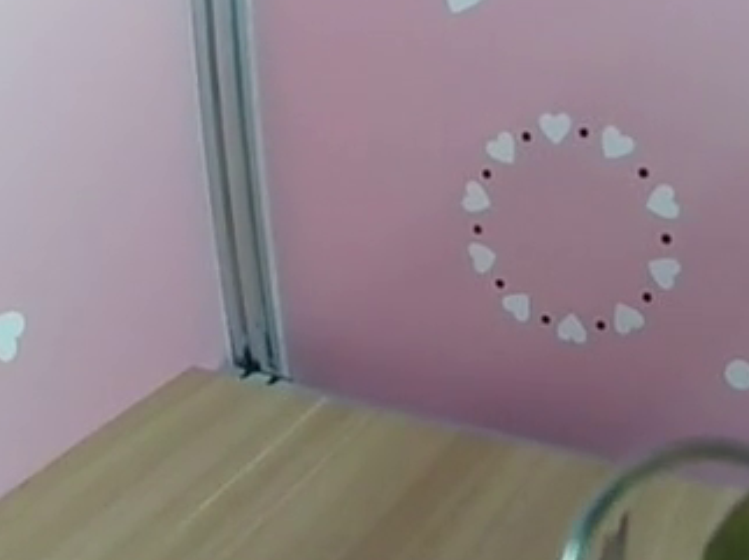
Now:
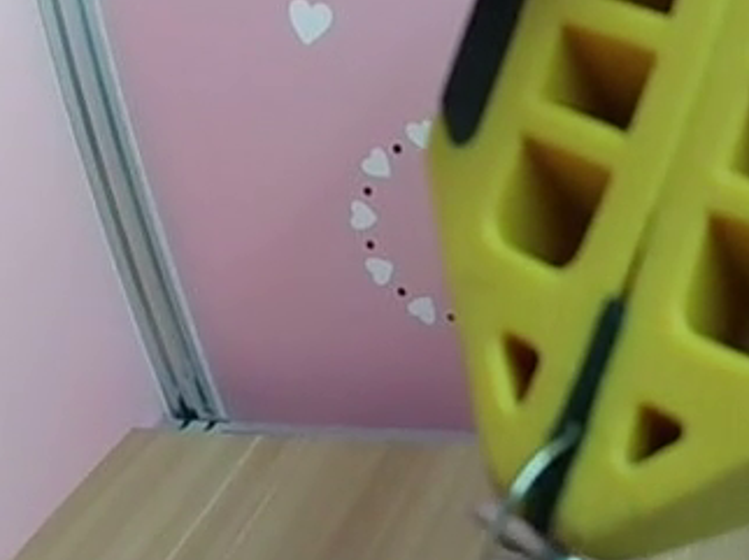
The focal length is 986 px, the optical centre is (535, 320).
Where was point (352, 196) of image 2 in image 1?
[469, 176]
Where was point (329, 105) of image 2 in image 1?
[465, 78]
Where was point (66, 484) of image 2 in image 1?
[112, 406]
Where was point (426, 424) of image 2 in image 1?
[494, 423]
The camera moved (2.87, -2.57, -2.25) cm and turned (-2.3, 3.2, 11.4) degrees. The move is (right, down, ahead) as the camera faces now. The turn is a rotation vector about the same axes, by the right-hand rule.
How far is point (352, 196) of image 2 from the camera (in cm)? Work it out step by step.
Match in image 1: (469, 176)
Lens distortion: small
With the camera's turn undone = (469, 176) rotated by (2.3, -3.2, -11.4) degrees = (382, 156)
Parallax in y = 156 − 196 = -40 px
Pixels from centre = 156 − 320 = -164 px
Depth = (focal length × move down − pixels from centre × move ahead) / parallax = (986 × (-2.57) − (-164) × (-2.25)) / (-40) = (-2534.02 − 369) / (-40) = -2903.02 / (-40) = 72.6 cm
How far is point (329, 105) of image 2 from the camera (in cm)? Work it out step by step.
Match in image 1: (465, 78)
Lens distortion: too large to triangulate
Depth by eye ≈ 70.9 cm
